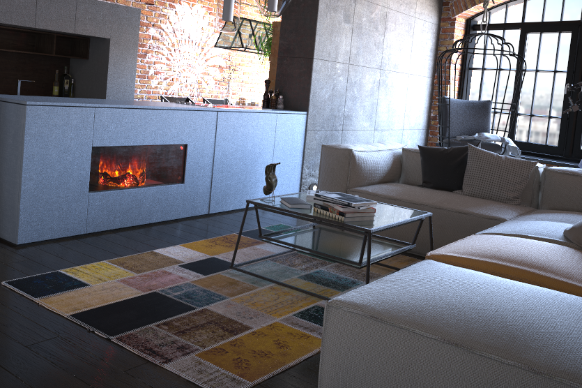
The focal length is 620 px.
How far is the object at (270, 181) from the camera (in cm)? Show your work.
Edge pixels: (272, 163), (268, 195)
Real size ~ 18.1 cm
Apparent size = sqrt((272 - 268)**2 + (195 - 163)**2) = 32 px
Distance = focal length * real size / apparent size = 620 * 18.1 / 32 = 350.7 cm
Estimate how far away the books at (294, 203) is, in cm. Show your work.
Edge pixels: (281, 202), (311, 204)
Real size ~ 16.5 cm
Apparent size = sqrt((311 - 281)**2 + (204 - 202)**2) = 30 px
Distance = focal length * real size / apparent size = 620 * 16.5 / 30 = 341.0 cm
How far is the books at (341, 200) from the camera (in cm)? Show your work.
Edge pixels: (315, 193), (374, 206)
Real size ~ 31.3 cm
Apparent size = sqrt((374 - 315)**2 + (206 - 193)**2) = 60 px
Distance = focal length * real size / apparent size = 620 * 31.3 / 60 = 323.4 cm
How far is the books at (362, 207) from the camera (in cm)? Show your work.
Edge pixels: (314, 202), (375, 206)
Real size ~ 32.1 cm
Apparent size = sqrt((375 - 314)**2 + (206 - 202)**2) = 61 px
Distance = focal length * real size / apparent size = 620 * 32.1 / 61 = 326.3 cm
